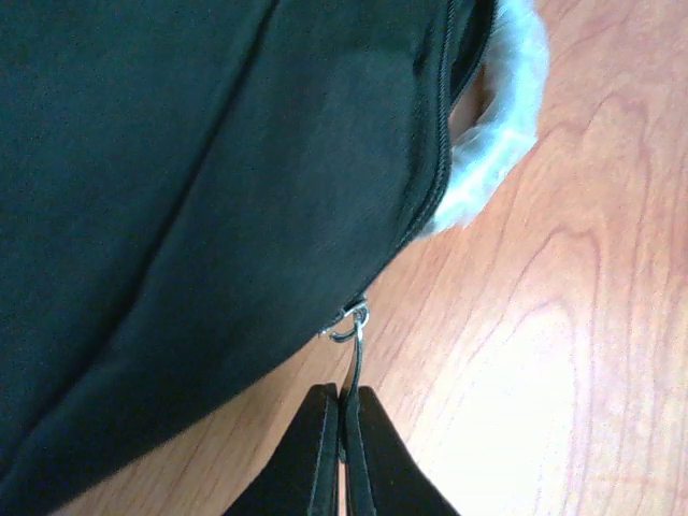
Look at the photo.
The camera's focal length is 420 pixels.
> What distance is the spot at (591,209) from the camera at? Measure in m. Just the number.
0.157
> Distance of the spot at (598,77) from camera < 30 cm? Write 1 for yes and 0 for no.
1
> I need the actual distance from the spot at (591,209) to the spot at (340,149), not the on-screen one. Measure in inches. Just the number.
3.8
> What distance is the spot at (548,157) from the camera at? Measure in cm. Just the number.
15.9
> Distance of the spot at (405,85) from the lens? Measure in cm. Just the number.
15.2
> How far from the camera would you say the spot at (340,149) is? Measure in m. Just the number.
0.146
